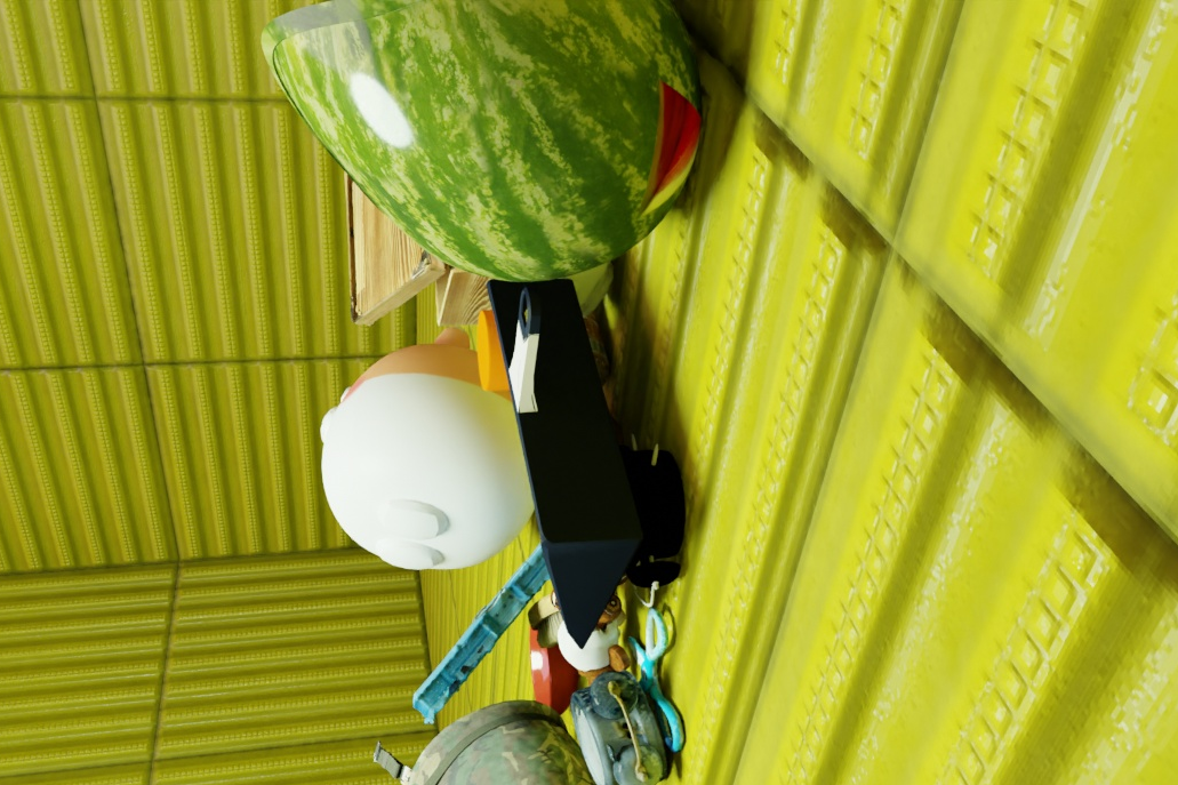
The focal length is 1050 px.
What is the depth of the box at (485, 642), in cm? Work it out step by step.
Edge pixels: (544, 556), (418, 712)
Physical size ≈ 20.1 cm
Apparent size = √((544 − 418)² + (712 − 556)²) = 201 px
Depth = focal length × physical size ÷ apparent size = 1050 × 20.1 ÷ 201 = 105.0 cm
